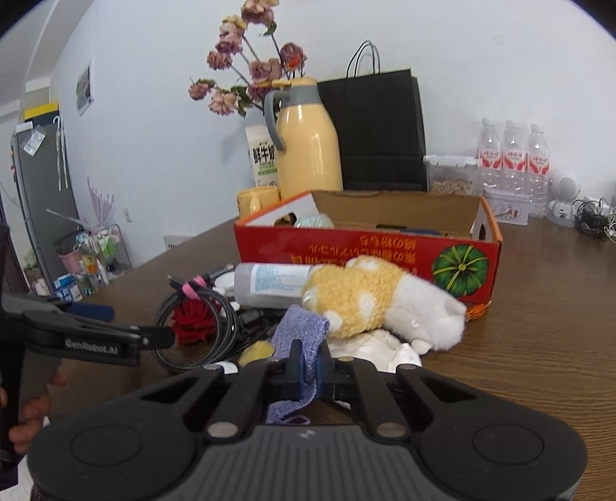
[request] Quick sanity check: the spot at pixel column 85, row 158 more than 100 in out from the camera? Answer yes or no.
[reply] no
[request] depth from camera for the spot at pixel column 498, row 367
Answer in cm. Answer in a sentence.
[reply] The spot at pixel column 498, row 367 lies at roughly 18.5 cm from the camera.
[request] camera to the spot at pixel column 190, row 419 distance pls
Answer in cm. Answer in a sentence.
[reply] The distance from the camera to the spot at pixel column 190, row 419 is 6.1 cm.
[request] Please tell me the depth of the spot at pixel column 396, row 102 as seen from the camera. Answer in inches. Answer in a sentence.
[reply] The spot at pixel column 396, row 102 sits 20.1 in from the camera.
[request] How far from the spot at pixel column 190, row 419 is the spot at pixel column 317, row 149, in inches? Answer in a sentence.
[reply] Taking depth into account, the spot at pixel column 317, row 149 and the spot at pixel column 190, row 419 are 21.8 in apart.
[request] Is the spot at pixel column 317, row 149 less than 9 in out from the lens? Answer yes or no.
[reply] no
